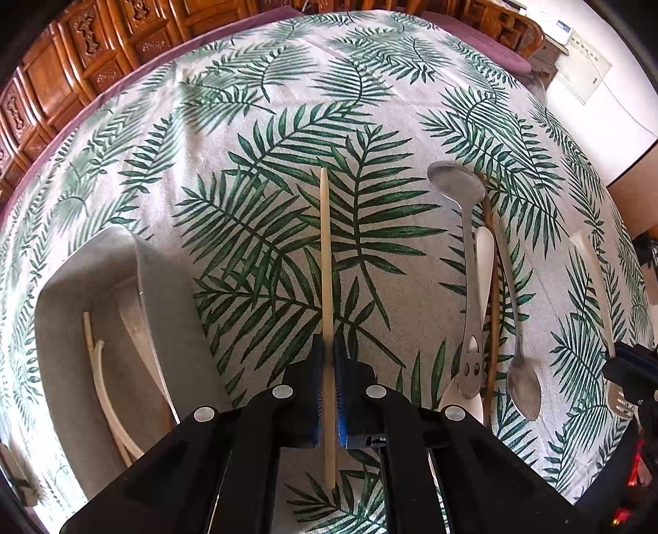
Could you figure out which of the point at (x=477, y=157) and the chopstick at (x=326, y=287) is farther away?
The point at (x=477, y=157) is further.
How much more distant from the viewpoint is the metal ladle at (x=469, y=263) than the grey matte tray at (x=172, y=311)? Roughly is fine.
Just about 0.03m.
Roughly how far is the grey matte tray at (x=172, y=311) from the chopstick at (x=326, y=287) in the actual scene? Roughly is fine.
About 0.08m apart.
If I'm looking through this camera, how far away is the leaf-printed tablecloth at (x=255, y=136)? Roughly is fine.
0.17m or so.
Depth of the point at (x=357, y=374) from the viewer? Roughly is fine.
0.09m.
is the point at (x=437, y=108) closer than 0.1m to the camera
No
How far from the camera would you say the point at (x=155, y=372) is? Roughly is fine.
Approximately 0.11m.
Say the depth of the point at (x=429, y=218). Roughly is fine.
Estimated at 0.15m.
